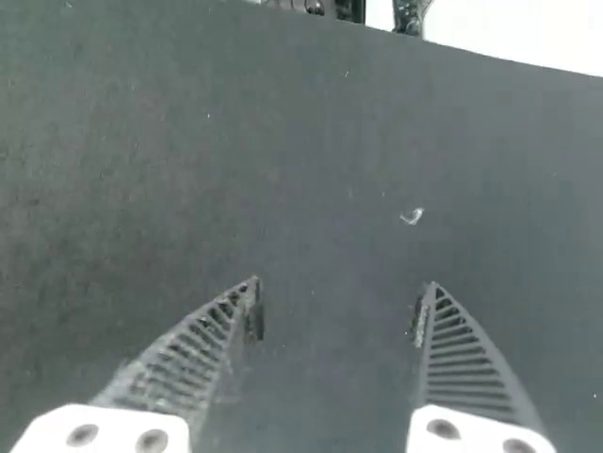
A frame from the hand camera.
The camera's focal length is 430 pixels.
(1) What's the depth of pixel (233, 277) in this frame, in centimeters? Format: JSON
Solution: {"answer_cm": 30.9}
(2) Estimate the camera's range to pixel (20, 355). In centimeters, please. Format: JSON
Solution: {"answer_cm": 27.8}
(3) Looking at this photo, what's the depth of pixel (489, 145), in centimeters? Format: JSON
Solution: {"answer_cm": 36.4}
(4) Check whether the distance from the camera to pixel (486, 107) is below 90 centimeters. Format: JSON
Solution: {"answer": true}
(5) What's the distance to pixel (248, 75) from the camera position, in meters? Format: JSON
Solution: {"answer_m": 0.351}
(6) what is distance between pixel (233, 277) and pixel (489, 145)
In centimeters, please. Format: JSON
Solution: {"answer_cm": 24.1}
